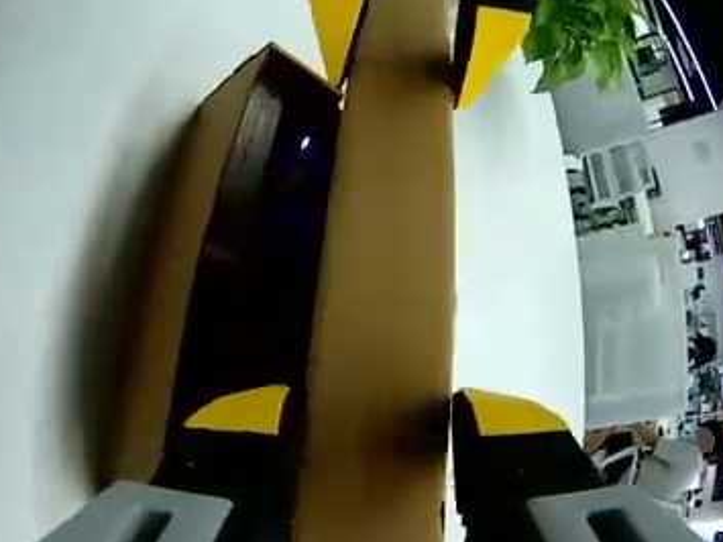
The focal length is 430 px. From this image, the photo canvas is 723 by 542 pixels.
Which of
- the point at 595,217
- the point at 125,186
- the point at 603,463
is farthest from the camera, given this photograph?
the point at 595,217

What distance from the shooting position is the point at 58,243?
0.205 meters

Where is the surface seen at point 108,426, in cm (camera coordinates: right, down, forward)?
(-14.8, 10.0, 21.3)

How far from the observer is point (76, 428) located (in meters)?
0.198

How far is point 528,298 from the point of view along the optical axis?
662 mm

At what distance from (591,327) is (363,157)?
100.4 cm

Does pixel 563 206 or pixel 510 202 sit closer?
pixel 510 202

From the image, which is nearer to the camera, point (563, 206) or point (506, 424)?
point (506, 424)

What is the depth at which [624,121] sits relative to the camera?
1430 millimetres

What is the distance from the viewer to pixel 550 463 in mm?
74

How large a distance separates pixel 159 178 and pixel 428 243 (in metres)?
0.207

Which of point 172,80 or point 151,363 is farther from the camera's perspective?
point 172,80

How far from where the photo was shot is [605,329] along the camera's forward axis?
0.933 m

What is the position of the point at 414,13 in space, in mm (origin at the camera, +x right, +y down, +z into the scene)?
(26, -119, 173)

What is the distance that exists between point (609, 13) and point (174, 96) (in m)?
0.577

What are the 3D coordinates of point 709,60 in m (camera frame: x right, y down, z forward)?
(4.272, -2.302, 3.411)

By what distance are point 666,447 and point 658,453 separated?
2.37 inches

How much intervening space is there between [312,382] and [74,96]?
0.239 metres

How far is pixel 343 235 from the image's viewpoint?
13.2cm

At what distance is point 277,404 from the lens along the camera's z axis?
0.104 metres

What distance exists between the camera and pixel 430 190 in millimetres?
138

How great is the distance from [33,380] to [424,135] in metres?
0.240

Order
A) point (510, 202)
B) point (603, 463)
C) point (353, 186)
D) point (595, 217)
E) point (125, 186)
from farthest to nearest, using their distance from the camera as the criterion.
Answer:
point (595, 217) > point (603, 463) > point (510, 202) > point (125, 186) > point (353, 186)
